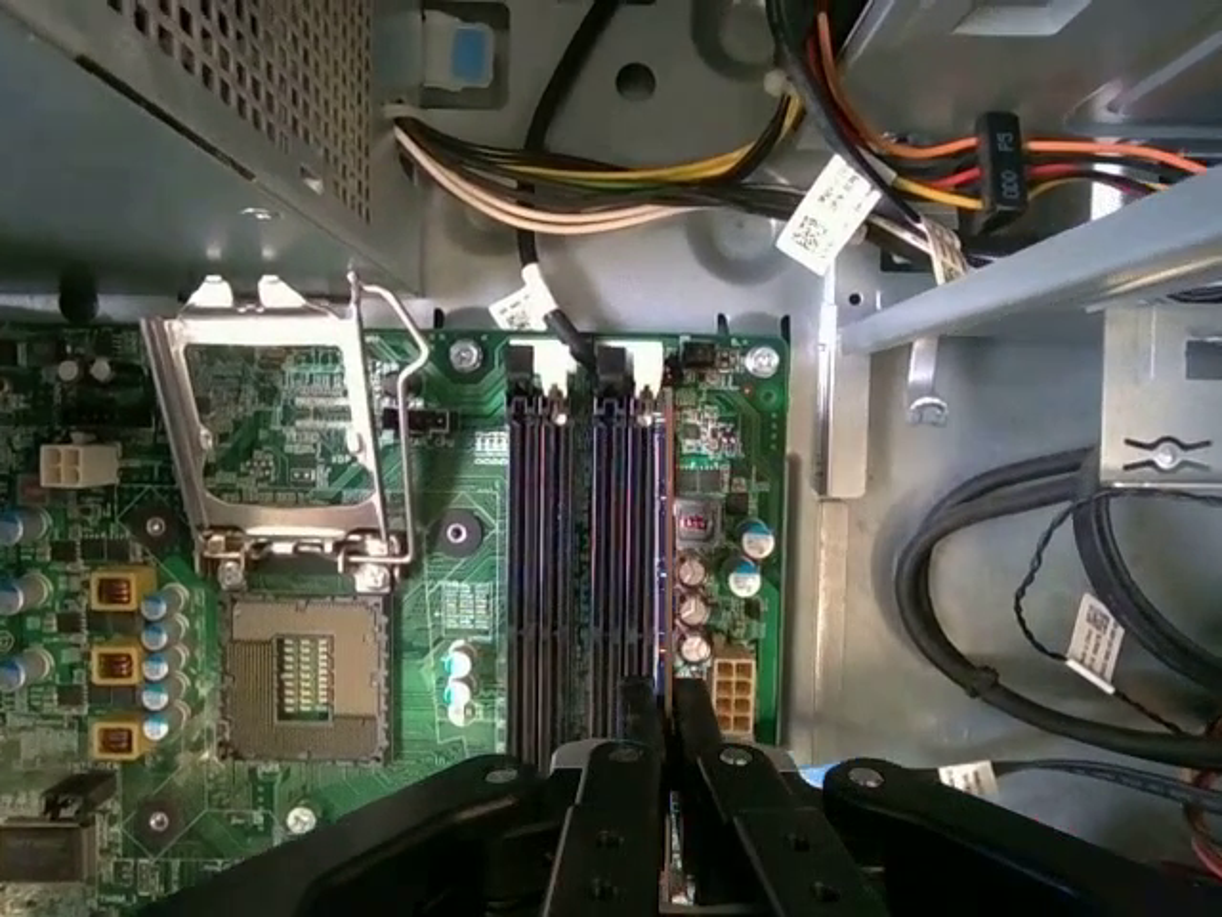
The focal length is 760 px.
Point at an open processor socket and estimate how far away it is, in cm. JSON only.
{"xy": [294, 667], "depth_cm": 18.7}
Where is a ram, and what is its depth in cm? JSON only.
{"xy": [661, 554], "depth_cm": 18.0}
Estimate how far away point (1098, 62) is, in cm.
14.0
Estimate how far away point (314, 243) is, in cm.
13.6
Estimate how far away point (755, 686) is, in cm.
17.9
